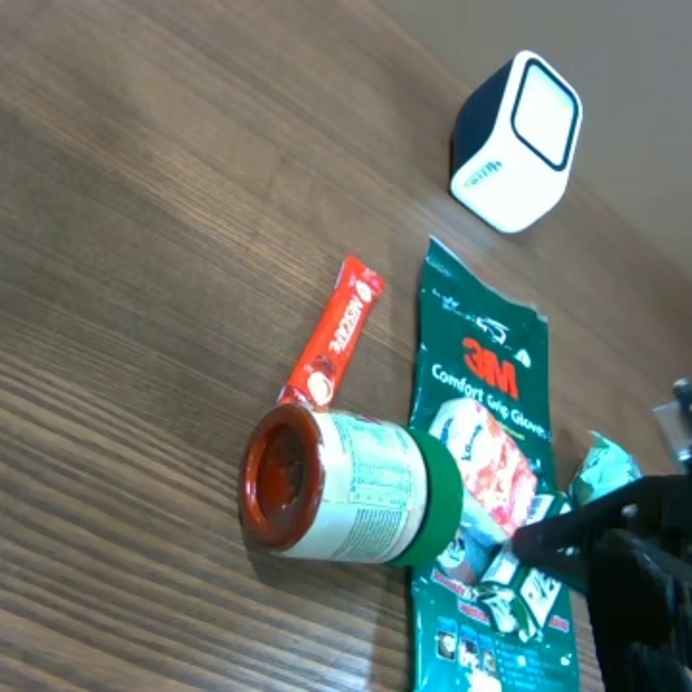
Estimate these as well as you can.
[request] What's the range from the camera to the orange-and-white packet seen at (304, 381)? Round it. Don't use digits.
[reply] thirty-three centimetres
[request] Determine, in the wrist camera frame, whether the TCP must shift up or down to point straight at the teal packet seen at (485, 650).
[reply] down
[request] Along the gripper's axis, how far is the teal packet seen at (485, 650) ahead of the jaws? Round it. Don't use digits.
[reply] sixteen centimetres
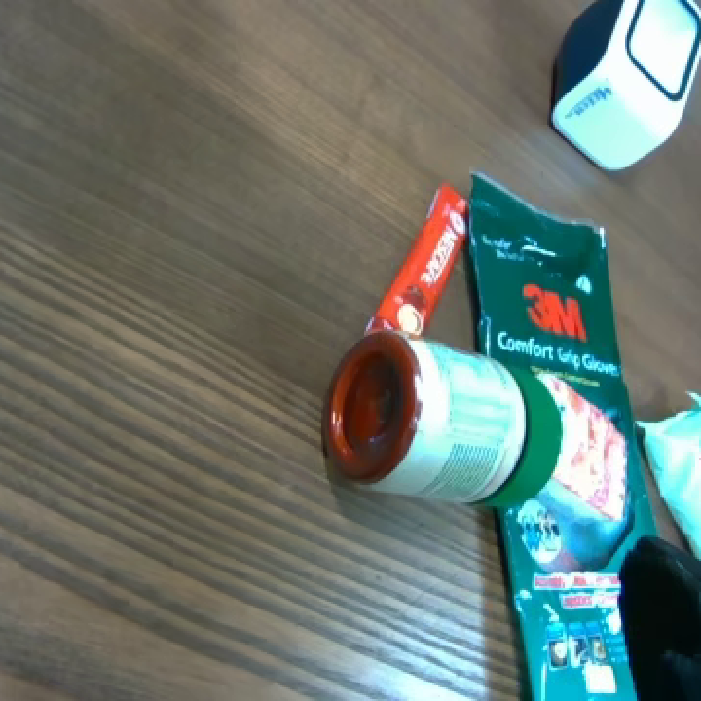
[request] What's the range from the camera to the teal packet seen at (538, 254)? Round it. Don't use digits.
[reply] forty centimetres
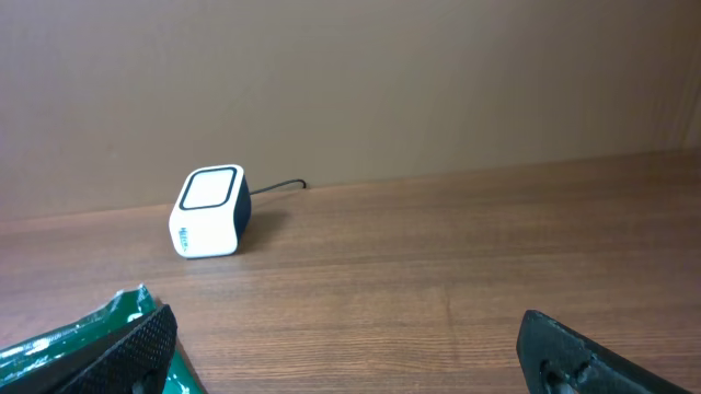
[request] What's the range from the camera to the teal packet seen at (45, 348)? Round it. Don't use digits.
[reply] thirty-four centimetres
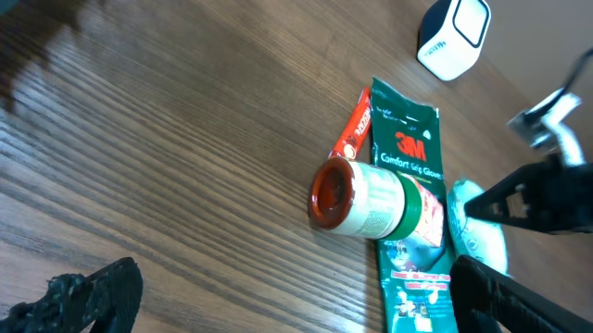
[request] What's the range from the camera to the teal packet seen at (414, 267)? Round it. Don't use digits.
[reply] thirty-two centimetres
